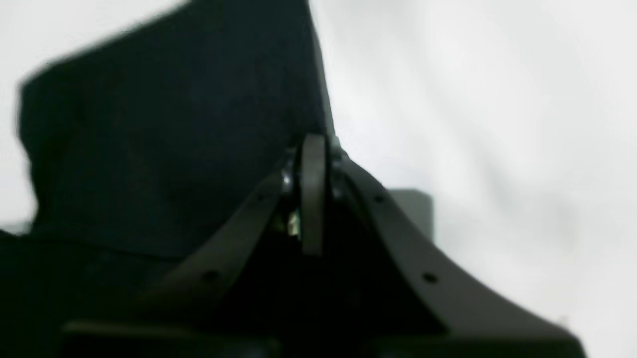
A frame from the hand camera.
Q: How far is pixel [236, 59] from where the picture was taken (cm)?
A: It's roughly 15.6 centimetres from the lens.
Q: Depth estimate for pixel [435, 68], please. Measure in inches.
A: The depth is 6.4 inches.
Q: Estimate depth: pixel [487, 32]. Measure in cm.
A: 15.7 centimetres or so.
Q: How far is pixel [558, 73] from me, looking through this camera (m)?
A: Roughly 0.154 metres.
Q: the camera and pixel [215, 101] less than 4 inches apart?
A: No.
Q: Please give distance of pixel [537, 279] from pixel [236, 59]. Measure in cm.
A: I'd say 21.6 centimetres.
